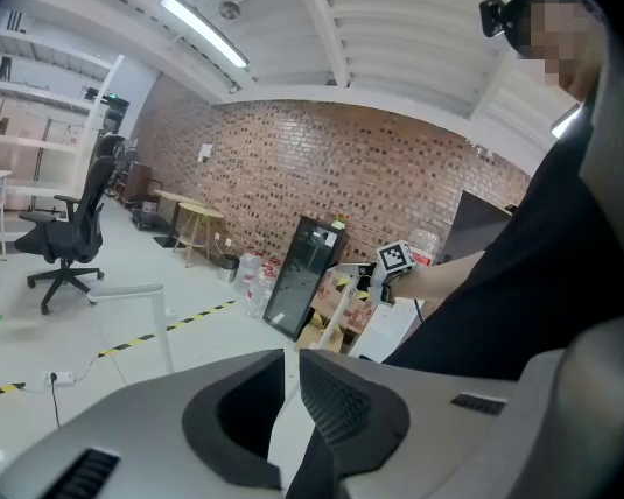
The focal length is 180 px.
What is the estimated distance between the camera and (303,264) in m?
1.444

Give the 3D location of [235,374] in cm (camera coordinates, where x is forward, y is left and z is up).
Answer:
(6.3, 3.3, -5.5)

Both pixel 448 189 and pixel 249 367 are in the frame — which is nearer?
pixel 249 367

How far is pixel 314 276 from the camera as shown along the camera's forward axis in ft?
4.625

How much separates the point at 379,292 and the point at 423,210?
4.576 ft

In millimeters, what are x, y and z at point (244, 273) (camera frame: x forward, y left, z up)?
(1952, 789, -280)

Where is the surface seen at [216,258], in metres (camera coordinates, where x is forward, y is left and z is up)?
(2.304, 1.367, -0.121)

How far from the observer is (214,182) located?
2366 millimetres

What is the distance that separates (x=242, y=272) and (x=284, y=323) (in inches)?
33.57

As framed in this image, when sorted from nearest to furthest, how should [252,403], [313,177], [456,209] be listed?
[252,403], [456,209], [313,177]

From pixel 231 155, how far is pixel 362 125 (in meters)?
1.821

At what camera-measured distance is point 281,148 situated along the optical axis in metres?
2.002

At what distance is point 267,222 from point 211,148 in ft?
5.743

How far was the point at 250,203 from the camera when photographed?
84.62 inches

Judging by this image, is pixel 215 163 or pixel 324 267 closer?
pixel 324 267

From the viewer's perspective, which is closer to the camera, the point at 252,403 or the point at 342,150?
the point at 252,403

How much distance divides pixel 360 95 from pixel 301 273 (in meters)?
1.996

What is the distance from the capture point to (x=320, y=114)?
1.817 m

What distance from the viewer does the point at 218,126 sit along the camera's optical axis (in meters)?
2.375

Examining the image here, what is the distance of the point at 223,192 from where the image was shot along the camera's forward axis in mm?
2307

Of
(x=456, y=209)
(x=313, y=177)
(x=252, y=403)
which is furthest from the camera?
(x=313, y=177)

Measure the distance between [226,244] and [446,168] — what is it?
267.8 cm

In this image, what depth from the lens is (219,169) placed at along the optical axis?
7.627ft
